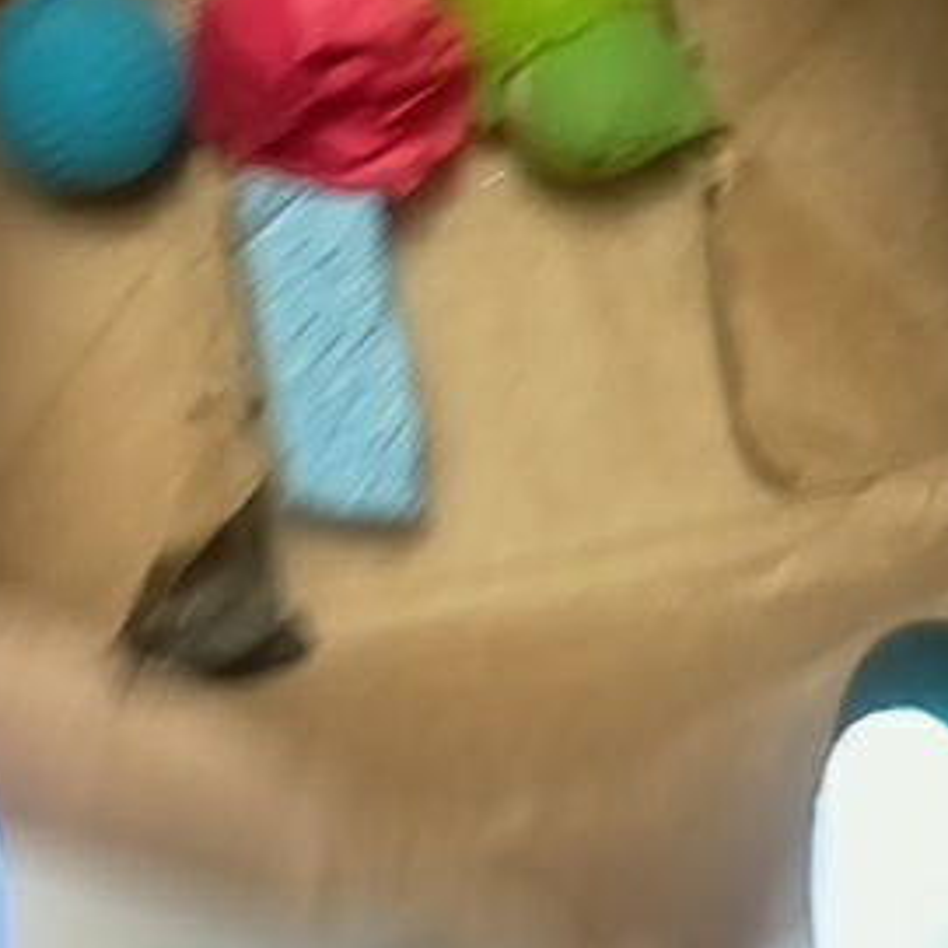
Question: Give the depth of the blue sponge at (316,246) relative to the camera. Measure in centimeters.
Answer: roughly 22.9 cm

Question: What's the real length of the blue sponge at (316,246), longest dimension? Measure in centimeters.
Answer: roughly 6.8 cm

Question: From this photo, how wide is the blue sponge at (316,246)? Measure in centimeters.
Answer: roughly 2.8 cm

